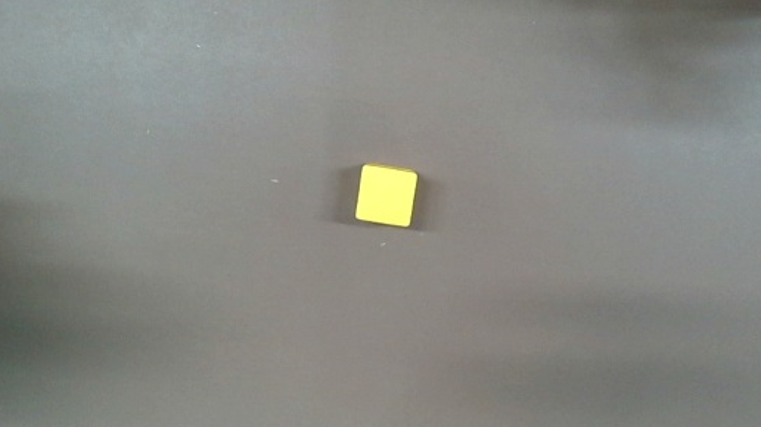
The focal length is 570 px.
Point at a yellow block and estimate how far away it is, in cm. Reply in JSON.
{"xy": [388, 189], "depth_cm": 51.5}
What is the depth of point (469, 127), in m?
0.550
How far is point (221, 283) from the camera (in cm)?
58.1
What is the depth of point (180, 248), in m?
0.575
